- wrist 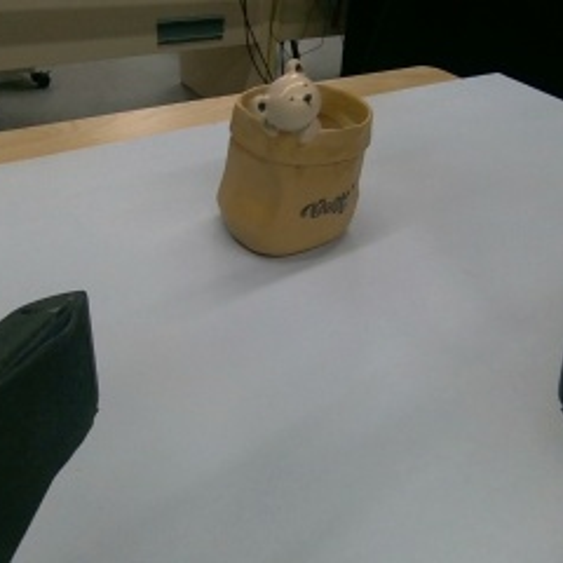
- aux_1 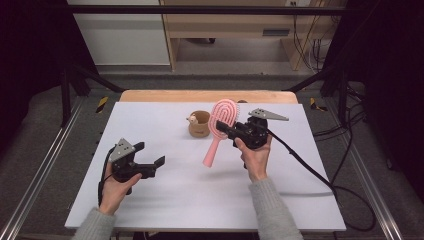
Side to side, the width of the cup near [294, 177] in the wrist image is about 7.5 cm.
